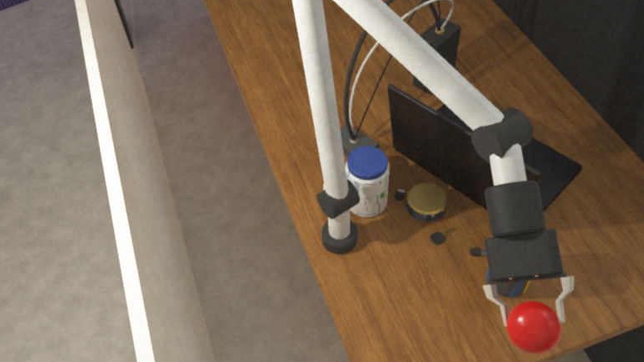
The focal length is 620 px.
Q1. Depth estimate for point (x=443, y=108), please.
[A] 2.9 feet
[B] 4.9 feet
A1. [B] 4.9 feet

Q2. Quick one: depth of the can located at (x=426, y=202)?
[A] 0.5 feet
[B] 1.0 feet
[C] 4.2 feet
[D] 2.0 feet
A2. [C] 4.2 feet

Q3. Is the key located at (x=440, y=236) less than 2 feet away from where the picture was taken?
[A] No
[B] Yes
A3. [A] No

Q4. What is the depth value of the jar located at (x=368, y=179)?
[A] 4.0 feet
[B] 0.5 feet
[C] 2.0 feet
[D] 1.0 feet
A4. [A] 4.0 feet

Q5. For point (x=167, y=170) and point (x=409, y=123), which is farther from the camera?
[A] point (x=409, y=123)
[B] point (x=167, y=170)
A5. [B] point (x=167, y=170)

